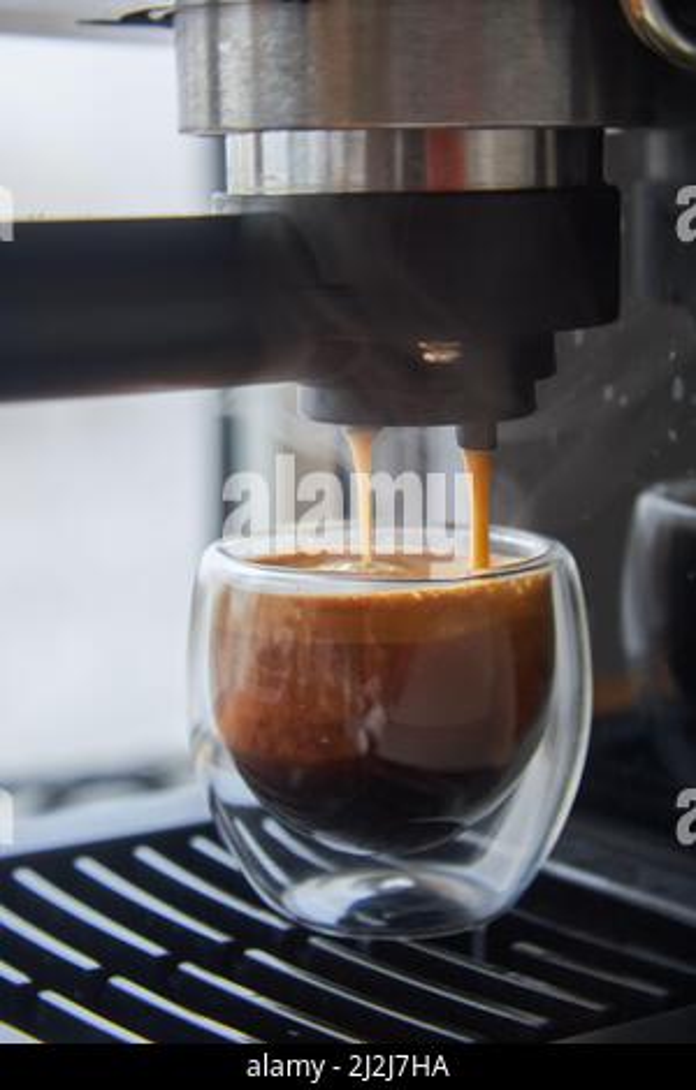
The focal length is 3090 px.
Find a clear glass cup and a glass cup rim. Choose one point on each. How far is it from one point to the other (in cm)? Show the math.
Clear glass cup: at (390, 729), depth ≈ 51.8 cm
Glass cup rim: at (281, 576), depth ≈ 52.7 cm
Gap in the image plane ≈ 3.1 cm
Depth gap = 52.7 − 51.8 = 0.9 cm
Distance = √(gap in the image plane² + depth gap²) = √(3.1² + 0.9²) = 3.2 cm
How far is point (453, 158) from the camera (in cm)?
48.5
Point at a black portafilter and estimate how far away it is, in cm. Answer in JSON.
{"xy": [455, 300], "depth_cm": 48.6}
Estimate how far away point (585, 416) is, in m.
0.576
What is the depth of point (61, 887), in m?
0.557
